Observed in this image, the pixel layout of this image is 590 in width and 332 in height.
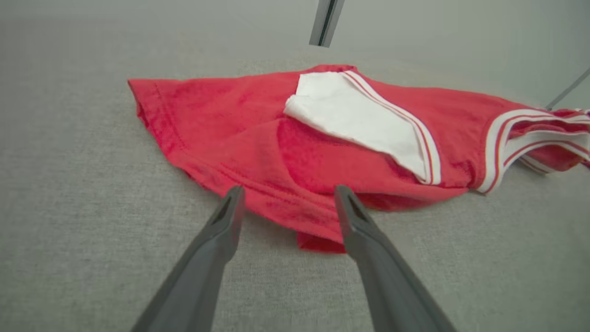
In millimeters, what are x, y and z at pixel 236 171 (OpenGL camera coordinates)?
(-39, 3, -147)

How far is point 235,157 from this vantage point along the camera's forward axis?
149 mm

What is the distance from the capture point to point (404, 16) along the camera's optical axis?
0.631m

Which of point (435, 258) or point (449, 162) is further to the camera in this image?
point (449, 162)

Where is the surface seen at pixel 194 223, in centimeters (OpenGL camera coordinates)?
(-6.6, -3.1, -14.4)

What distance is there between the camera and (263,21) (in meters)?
0.628

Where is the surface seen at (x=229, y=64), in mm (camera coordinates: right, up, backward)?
(-79, 134, -268)

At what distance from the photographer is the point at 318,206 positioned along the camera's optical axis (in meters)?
0.140

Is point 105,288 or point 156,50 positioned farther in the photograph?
point 156,50

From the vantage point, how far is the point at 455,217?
196 mm

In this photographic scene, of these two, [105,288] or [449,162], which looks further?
[449,162]

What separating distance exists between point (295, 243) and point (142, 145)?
136 millimetres

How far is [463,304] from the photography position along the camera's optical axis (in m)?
0.156

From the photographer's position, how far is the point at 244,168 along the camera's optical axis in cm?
14.6

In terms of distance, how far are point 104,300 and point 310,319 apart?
0.111 m

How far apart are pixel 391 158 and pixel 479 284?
118 millimetres

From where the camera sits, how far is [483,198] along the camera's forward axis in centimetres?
21.8

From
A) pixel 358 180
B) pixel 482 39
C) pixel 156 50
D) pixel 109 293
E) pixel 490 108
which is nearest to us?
pixel 109 293

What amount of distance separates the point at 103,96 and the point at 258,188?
0.176m

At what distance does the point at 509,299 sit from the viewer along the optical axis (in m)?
0.166

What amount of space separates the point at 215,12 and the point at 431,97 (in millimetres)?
628

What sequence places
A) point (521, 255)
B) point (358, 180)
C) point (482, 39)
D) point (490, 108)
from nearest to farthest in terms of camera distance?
point (358, 180) → point (521, 255) → point (490, 108) → point (482, 39)

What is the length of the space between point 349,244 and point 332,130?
0.094 meters
